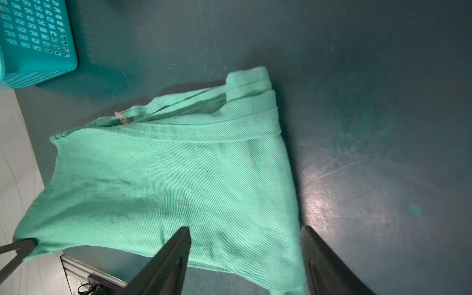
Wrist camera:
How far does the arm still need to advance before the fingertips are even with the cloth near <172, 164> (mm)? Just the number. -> 136
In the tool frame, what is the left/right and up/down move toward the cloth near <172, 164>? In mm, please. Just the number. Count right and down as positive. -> -94, 40
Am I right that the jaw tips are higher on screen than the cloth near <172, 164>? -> no
